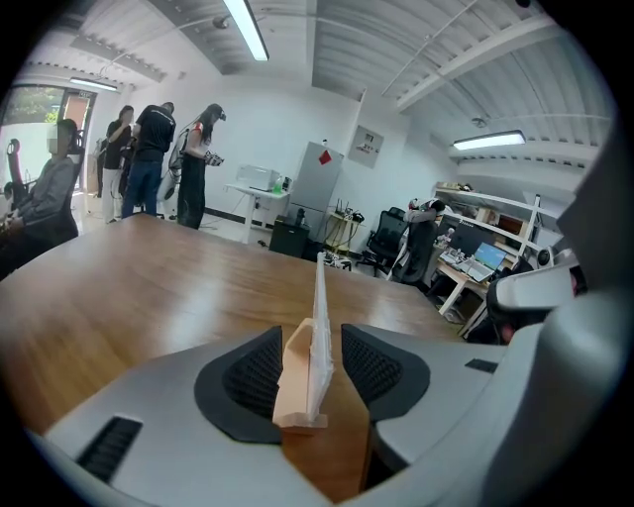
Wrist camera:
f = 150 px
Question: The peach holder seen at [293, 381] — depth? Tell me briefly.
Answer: Depth: 0.13 m.

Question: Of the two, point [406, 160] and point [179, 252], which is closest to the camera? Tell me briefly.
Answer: Point [179, 252], by the look of it.

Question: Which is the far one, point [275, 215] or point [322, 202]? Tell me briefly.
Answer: Point [275, 215].

